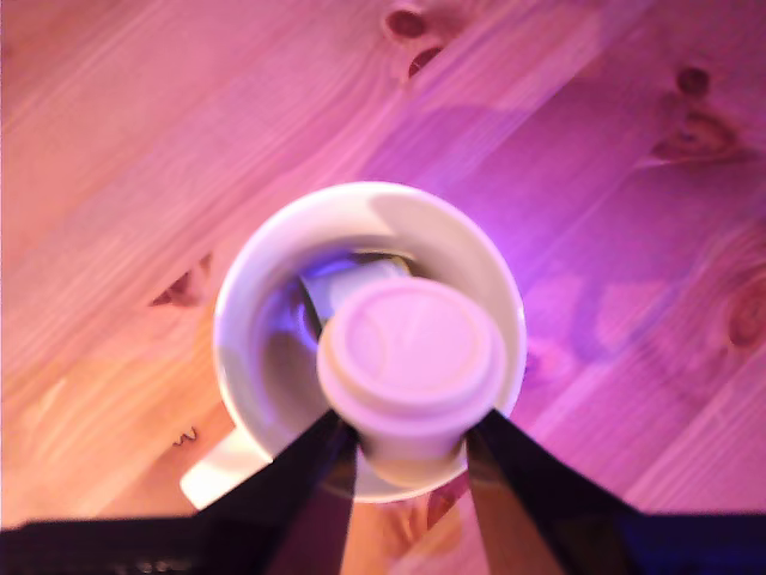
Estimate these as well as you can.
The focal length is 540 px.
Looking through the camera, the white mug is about 0.166 metres away.
